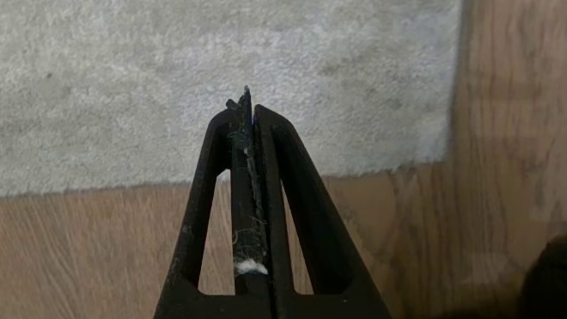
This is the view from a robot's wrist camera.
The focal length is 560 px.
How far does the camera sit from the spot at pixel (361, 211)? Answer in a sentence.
Along the camera's viewing axis, the spot at pixel (361, 211) is 54.4 cm out.

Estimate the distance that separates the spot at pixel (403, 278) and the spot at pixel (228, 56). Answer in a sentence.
The segment joining the spot at pixel (403, 278) and the spot at pixel (228, 56) has a length of 28.9 cm.

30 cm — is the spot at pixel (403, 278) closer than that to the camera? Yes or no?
no

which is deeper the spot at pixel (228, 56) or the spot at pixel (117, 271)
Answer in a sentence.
Measured from the camera, the farther of the spot at pixel (228, 56) and the spot at pixel (117, 271) is the spot at pixel (117, 271).

